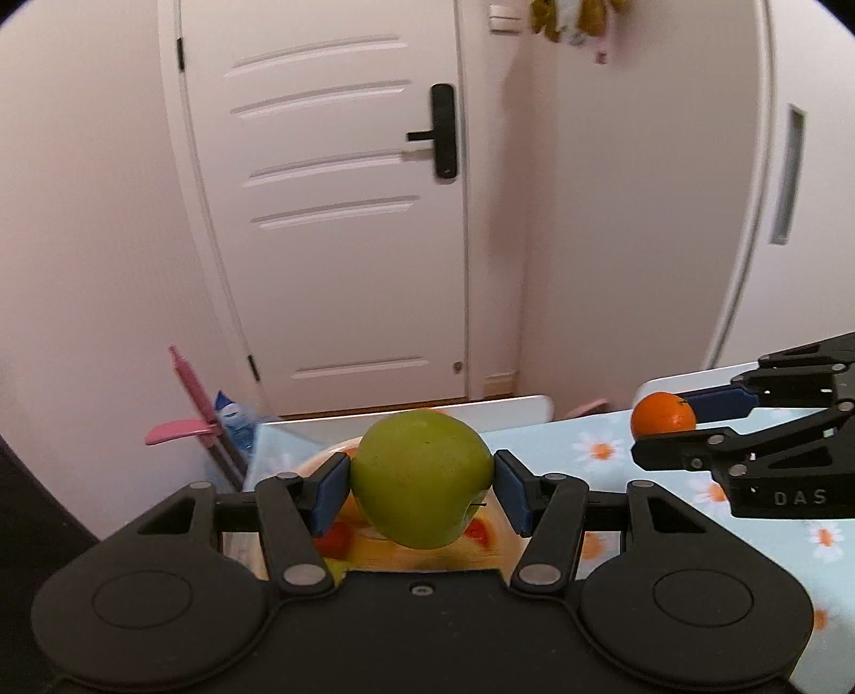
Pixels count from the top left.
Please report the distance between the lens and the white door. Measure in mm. 1065
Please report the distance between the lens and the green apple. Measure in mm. 125
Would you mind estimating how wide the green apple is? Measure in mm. 49
